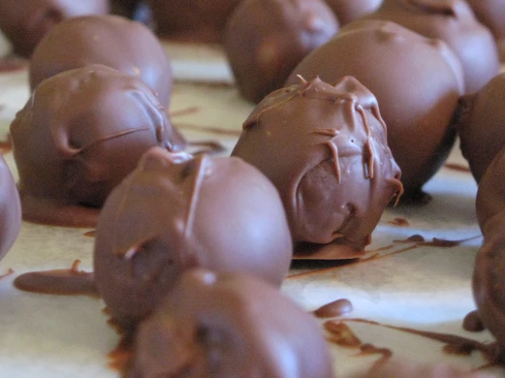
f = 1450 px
**Question:** Guess how far point (281, 122) is from the lens. I need it in m. Tell me briefly.
**Answer:** The depth is 0.25 meters.

**Question:** How far is the chocolate truffle at (185, 230) from where the picture was taken? I need it in m. Tell me briefly.
**Answer:** 0.21 meters from the camera.

**Question:** In this picture, how far from the camera is point (29, 147)? I need it in m. Tell me briefly.
**Answer:** I'd say 0.27 meters.

